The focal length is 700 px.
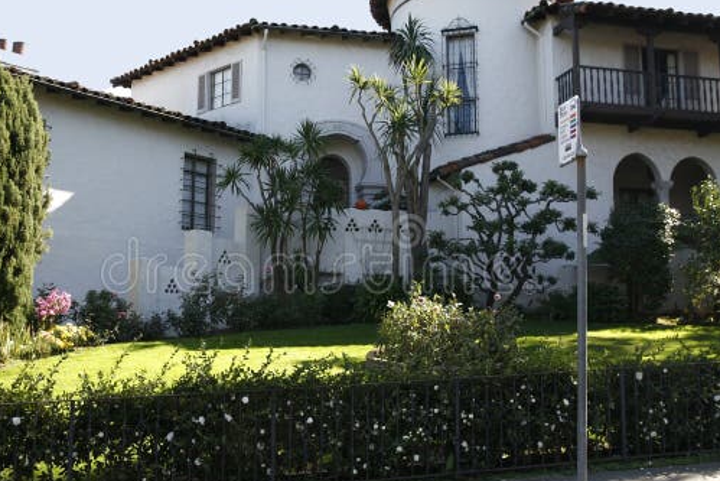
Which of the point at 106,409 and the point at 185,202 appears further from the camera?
the point at 185,202

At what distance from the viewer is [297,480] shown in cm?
632

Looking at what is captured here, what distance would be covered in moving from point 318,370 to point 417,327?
203cm

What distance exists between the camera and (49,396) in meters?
5.75

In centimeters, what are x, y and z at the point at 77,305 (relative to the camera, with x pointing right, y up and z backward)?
(-564, -129, -1364)

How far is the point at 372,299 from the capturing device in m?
15.8

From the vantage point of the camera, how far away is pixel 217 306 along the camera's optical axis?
1465 cm

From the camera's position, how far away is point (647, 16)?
61.4ft

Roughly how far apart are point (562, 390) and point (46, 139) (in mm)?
10061

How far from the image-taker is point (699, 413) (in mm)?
7514

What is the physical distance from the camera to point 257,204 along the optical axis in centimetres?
1811

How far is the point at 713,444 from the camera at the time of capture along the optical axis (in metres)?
7.54

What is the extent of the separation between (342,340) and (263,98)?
877 centimetres

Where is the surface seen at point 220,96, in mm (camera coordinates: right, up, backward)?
(-4165, 4275, -20632)

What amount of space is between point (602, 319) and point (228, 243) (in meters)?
8.83

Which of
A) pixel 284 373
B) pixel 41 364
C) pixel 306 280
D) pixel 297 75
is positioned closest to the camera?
pixel 284 373

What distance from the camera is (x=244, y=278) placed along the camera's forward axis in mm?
16988

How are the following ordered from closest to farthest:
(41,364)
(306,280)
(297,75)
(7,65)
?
(41,364)
(7,65)
(306,280)
(297,75)

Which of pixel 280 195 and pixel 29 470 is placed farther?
pixel 280 195

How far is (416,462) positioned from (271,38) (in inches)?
606

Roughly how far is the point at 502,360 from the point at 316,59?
14.4 m

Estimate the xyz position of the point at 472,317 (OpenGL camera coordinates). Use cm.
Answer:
(125, -86, -794)

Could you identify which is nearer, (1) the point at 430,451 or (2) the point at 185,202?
(1) the point at 430,451
